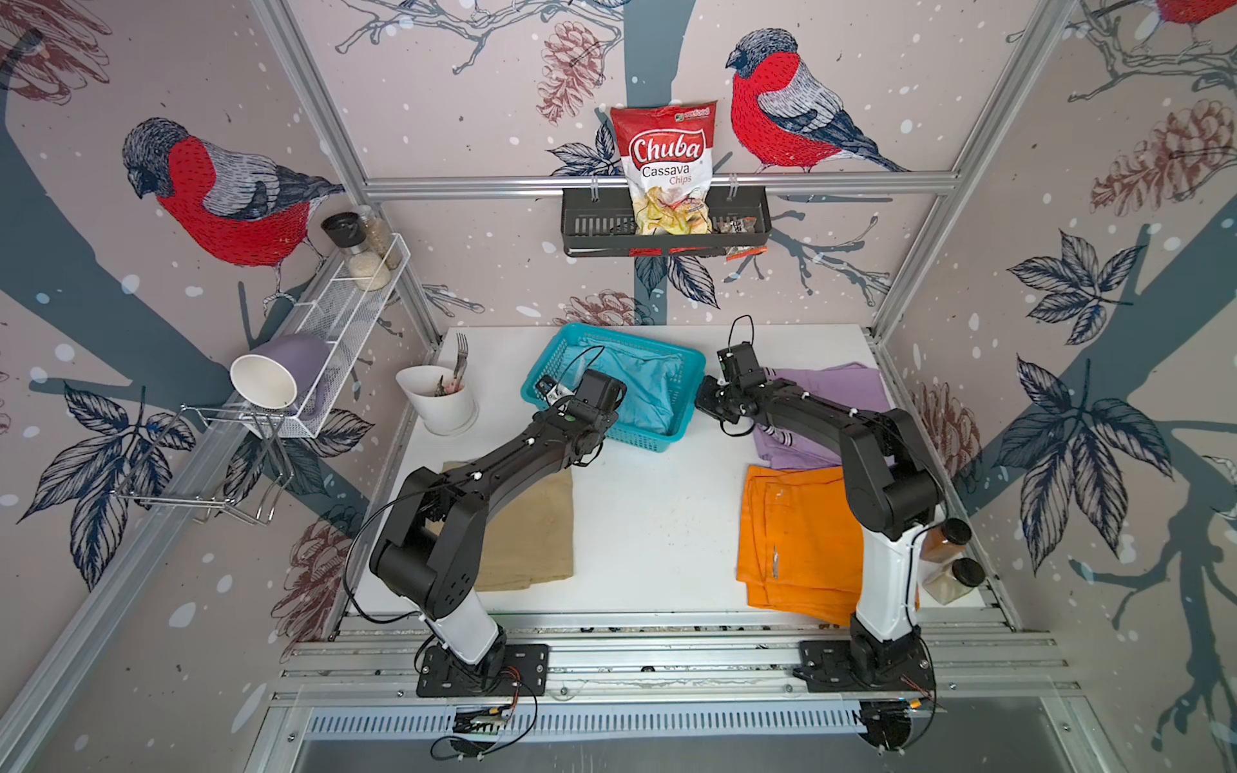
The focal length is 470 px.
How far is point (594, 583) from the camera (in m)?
0.835
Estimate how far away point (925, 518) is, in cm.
56.0
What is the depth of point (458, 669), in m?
0.684
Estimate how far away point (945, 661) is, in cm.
76.4
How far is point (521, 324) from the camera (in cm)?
125.3
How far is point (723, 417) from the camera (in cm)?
92.6
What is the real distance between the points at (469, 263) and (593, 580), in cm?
75.8
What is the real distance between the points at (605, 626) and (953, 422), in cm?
82.8
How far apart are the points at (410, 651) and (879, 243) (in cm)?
126.9
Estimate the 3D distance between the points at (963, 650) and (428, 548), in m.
0.866
